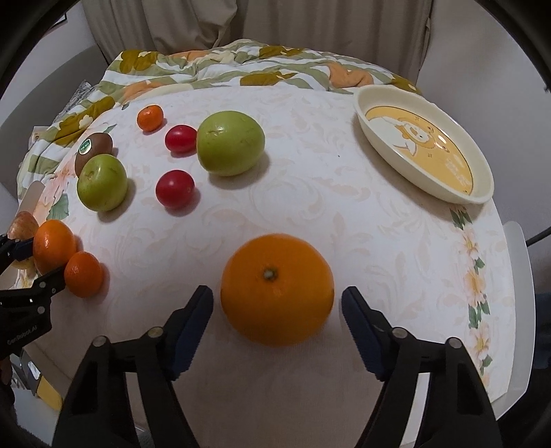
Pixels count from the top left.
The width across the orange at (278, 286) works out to 5 cm.
